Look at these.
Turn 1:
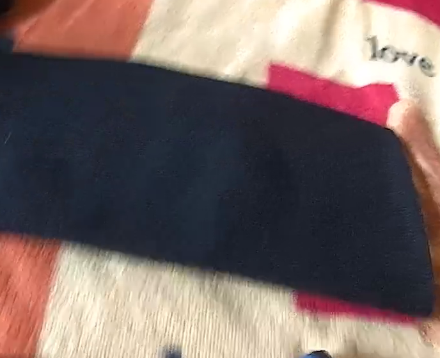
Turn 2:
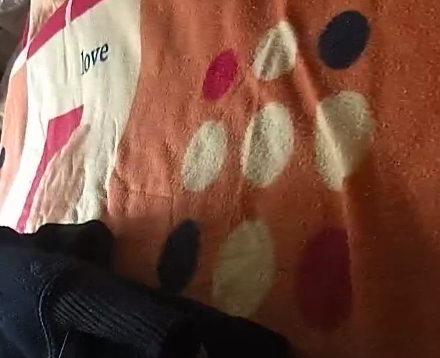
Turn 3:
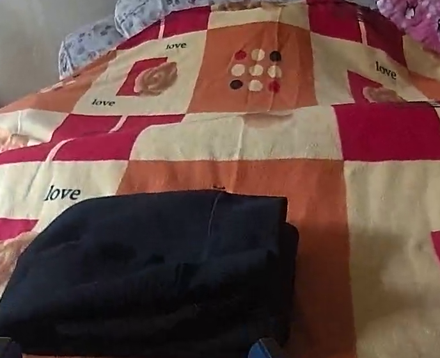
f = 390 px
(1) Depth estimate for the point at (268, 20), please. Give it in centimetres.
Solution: 90.6 cm
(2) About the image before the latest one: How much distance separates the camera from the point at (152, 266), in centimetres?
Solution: 16.2 cm
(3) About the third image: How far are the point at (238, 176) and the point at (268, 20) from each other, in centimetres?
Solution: 63.1 cm
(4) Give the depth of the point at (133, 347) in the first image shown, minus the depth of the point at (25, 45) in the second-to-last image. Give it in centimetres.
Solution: -34.9 cm
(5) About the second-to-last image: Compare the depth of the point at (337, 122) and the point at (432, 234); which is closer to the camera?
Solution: the point at (432, 234)
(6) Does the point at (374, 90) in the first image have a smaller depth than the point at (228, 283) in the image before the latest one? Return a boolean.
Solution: false
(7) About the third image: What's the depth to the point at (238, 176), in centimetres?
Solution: 41.6 cm
